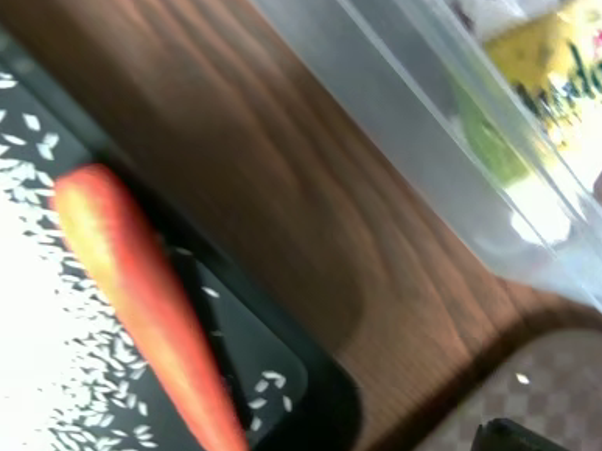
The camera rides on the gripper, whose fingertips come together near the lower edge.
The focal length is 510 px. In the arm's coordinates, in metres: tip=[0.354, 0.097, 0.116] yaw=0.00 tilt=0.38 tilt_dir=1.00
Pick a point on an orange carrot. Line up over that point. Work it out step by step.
Orange carrot: pixel (111, 237)
Going straight down, the gripper lands at: (179, 321)
Offset right in the picture ~ -0.025 m
Offset up in the picture ~ 0.032 m
Picture right, in the arm's axes = (cos(yaw), sin(yaw)) = (cos(0.00), sin(0.00)) = (1.000, 0.000)
Picture up, in the arm's axes = (-sin(yaw), cos(yaw)) = (0.000, 1.000)
Move = offset right * picture right + offset up * picture up = -0.025 * (1.000, 0.000) + 0.032 * (0.000, 1.000) = (-0.025, 0.032) m
Goal = tip + move = (0.354, 0.097) + (-0.025, 0.032) = (0.329, 0.129) m
Distance to move = sqrt((-0.025)**2 + 0.032**2) = 0.041 m
Lined up before moving (within 0.02 m)? 0.041 >= 0.02, so no
